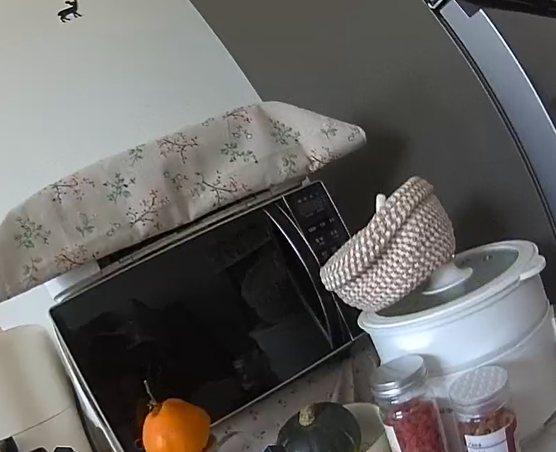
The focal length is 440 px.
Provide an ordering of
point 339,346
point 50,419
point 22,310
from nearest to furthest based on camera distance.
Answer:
point 50,419 → point 339,346 → point 22,310

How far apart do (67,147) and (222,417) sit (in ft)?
2.203

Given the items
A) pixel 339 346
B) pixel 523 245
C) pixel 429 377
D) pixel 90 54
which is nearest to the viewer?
pixel 429 377

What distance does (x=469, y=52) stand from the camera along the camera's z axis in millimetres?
549

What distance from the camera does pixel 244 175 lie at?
23.93 inches

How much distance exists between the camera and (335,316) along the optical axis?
2.086 feet

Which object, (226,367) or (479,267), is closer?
(479,267)

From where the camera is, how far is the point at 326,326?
24.90 inches

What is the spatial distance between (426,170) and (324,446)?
1.601 ft

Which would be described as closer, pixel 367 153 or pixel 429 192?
pixel 429 192

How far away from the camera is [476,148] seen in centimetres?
61.1

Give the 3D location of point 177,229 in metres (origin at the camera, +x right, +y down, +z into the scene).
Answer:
(-0.135, 0.004, 0.583)

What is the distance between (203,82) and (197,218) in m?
0.564

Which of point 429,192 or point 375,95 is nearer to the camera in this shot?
point 429,192

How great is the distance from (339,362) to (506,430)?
37.9cm

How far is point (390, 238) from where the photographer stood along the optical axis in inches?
17.51

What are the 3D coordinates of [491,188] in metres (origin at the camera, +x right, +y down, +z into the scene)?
(0.327, -0.076, 0.611)

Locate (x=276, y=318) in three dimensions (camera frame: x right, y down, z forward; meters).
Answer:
(-0.001, 0.130, 0.608)

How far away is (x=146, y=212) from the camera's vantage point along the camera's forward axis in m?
0.544

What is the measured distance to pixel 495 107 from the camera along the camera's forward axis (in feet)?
1.812

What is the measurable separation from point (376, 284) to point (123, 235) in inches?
12.12

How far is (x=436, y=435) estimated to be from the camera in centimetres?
36.1

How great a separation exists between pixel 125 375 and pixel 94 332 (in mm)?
69
